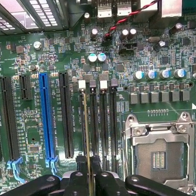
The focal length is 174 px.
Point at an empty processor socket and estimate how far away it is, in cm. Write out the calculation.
Position in the image: (161, 154)
Edge pixels: (132, 152), (194, 152)
Apparent size = 194 - 132 = 62 px
Real size ≈ 6.8 cm
Distance = focal length × real size / apparent size = 174 × 6.8 / 62 = 19.1 cm
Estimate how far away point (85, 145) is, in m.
0.19
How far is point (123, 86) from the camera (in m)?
0.18
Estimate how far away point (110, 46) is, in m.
0.18
